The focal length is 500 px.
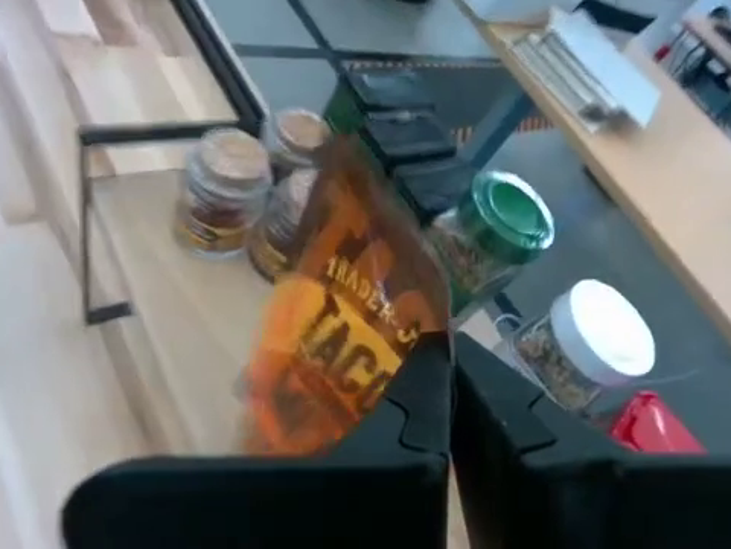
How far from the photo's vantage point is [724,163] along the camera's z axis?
1.151m

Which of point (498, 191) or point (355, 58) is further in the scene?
point (355, 58)

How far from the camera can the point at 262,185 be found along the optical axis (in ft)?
0.767

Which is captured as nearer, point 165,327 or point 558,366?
point 558,366

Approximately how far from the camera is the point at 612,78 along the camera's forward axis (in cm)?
97.9

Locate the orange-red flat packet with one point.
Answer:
(343, 311)

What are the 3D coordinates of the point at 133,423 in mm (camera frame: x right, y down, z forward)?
(-158, 101, 347)

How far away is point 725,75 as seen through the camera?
2.381m

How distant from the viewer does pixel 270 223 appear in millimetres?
242

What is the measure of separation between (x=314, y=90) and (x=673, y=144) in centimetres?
130.6

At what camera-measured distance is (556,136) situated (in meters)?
2.621

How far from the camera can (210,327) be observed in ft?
0.797

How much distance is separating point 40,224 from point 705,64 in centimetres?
295.9

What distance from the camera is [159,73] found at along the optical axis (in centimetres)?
53.2

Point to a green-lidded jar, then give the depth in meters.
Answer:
(495,226), 0.201 meters

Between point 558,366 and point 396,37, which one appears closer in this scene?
point 558,366

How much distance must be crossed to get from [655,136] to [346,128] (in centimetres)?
105.9

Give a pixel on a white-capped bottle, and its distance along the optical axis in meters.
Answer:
[596,339], 0.191 meters

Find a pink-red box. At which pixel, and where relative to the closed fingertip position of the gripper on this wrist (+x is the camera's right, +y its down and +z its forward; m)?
(658, 427), offset (0.113, 0.051, 0.103)

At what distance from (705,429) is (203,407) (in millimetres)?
2140

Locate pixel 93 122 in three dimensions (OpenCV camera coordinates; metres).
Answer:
(-0.249, -0.139, 0.465)
